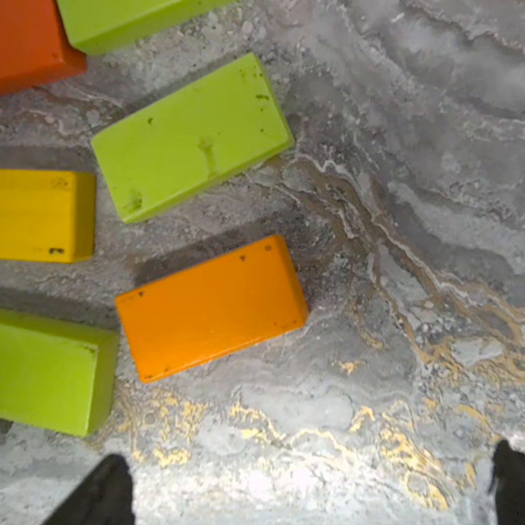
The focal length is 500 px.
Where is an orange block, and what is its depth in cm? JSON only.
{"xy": [232, 302], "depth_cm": 16.3}
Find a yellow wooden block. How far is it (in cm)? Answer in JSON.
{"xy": [8, 215], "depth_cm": 17.2}
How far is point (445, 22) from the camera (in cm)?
17.2
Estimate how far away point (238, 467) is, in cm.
17.6
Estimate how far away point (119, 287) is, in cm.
18.3
